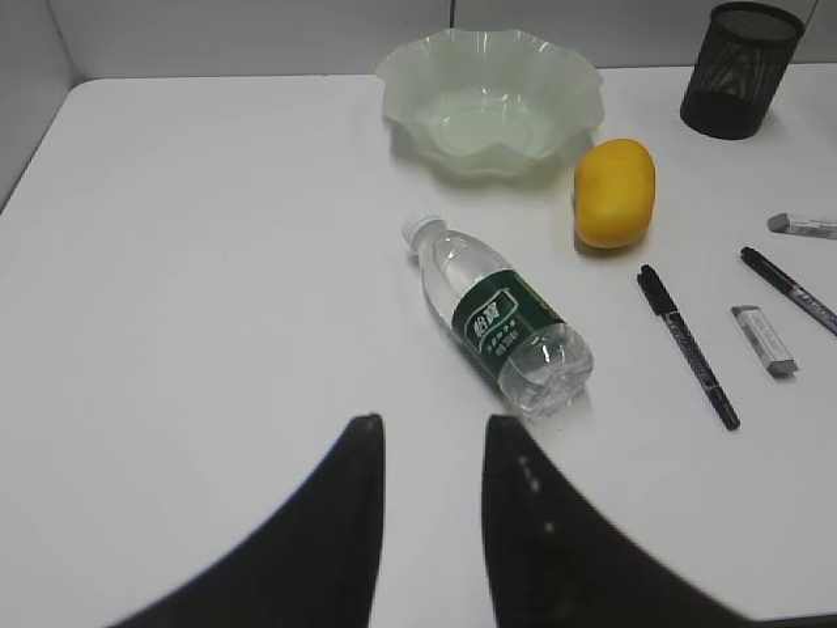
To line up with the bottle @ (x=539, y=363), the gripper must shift right.
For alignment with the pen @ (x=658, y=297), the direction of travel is right.
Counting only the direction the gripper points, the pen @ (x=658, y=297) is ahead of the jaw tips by thirty-four centimetres.
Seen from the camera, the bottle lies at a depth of thirty-eight centimetres.
